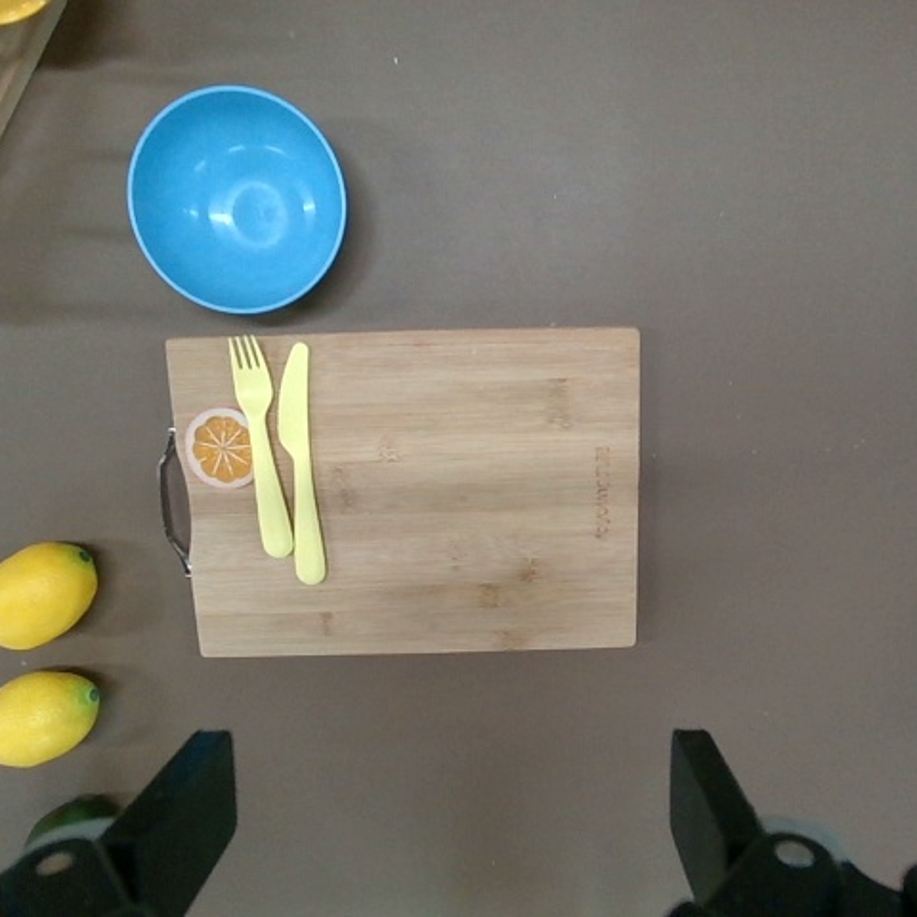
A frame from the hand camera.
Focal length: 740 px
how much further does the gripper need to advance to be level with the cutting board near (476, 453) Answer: Approx. 14.4 inches
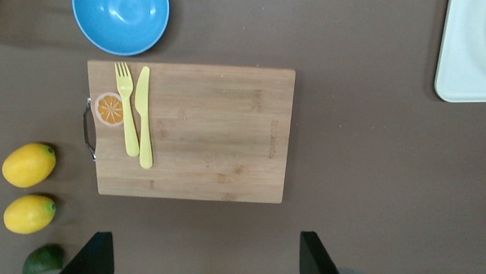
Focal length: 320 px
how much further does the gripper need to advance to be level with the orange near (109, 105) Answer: Approx. 13.9 inches
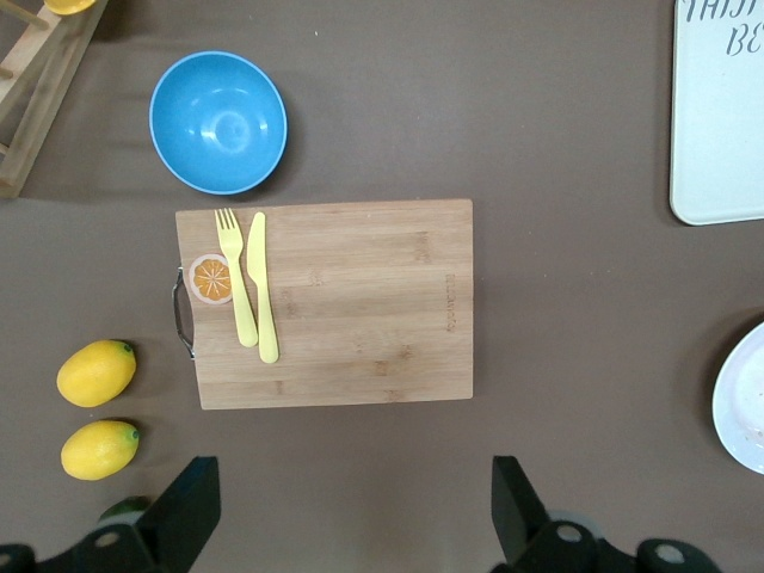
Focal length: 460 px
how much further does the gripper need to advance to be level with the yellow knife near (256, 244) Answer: Approx. 14.0 inches
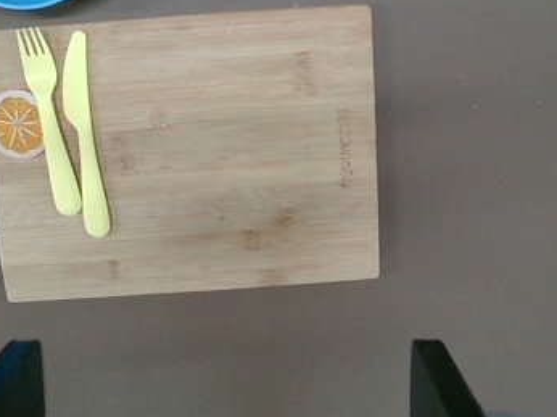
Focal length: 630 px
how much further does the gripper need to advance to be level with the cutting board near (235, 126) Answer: Approx. 13.9 inches
